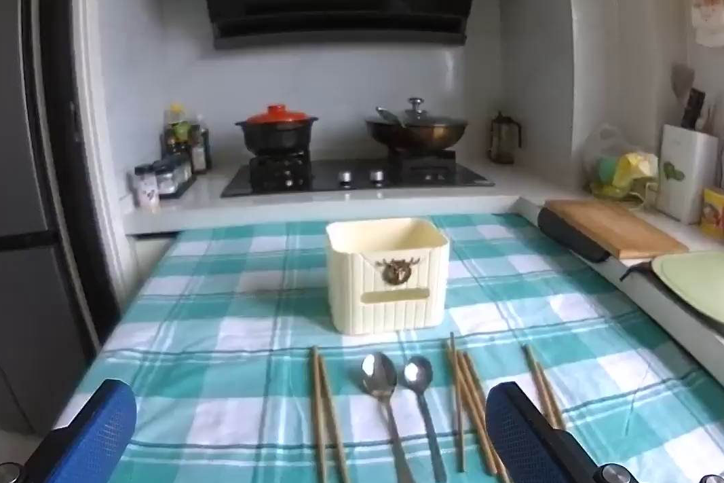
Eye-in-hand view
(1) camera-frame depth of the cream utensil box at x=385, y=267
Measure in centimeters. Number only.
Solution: 54.2
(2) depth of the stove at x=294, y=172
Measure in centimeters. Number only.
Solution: 121.4
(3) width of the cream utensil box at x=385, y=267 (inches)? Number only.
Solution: 6.4
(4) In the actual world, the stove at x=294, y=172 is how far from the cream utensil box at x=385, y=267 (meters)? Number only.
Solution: 0.739
